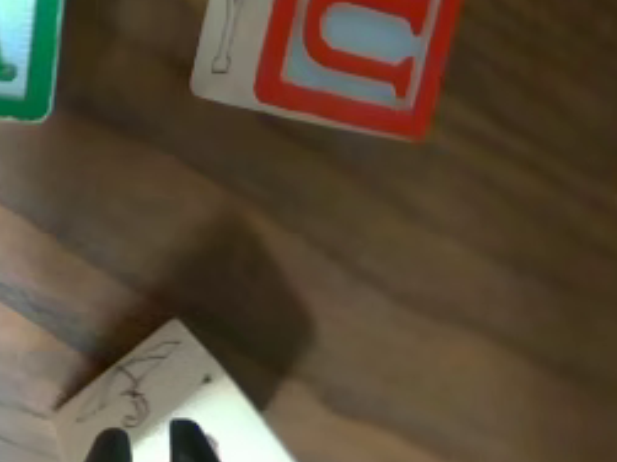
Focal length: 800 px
**Could you estimate how far the surface at [549, 337] is from the camera? Tell me briefly.**
191 millimetres.

**i need the depth for the surface at [38, 340]
Tell me briefly.**
140 millimetres.

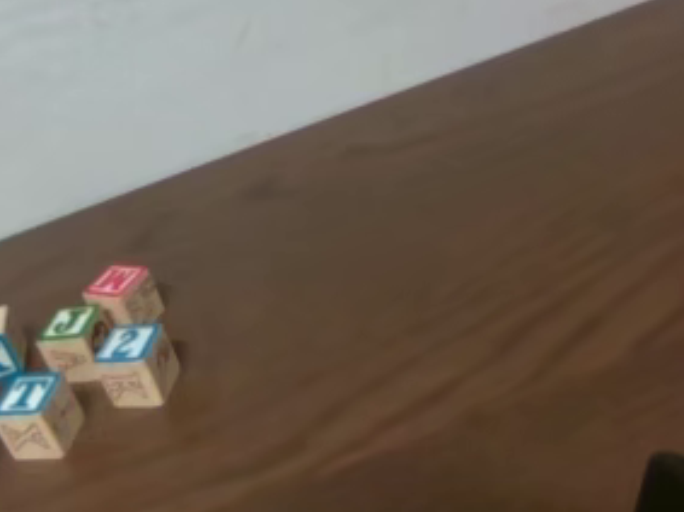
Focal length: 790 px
**Could you estimate how far the surface at [175, 61] is from the camera? Tell me briefly.**
571 millimetres.

**i need the depth for the surface at [677, 172]
Tell me briefly.**
447 millimetres.

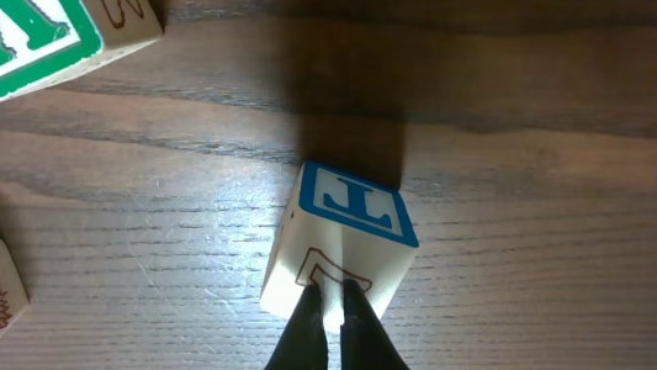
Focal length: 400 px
**Could you estimate how far the surface at [153, 201] is from the camera? Tell me briefly.**
121 millimetres.

**i need the depth for the surface at [612, 197]
Tell me briefly.**
120 millimetres.

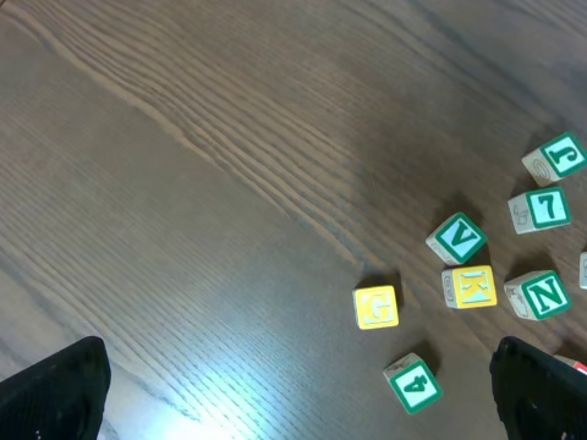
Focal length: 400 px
**Could you estimate how far the surface at [533, 225] is from the camera? Tell me briefly.**
307 millimetres.

**i need the depth for the surface at [494, 282]
Tell me briefly.**
330 millimetres.

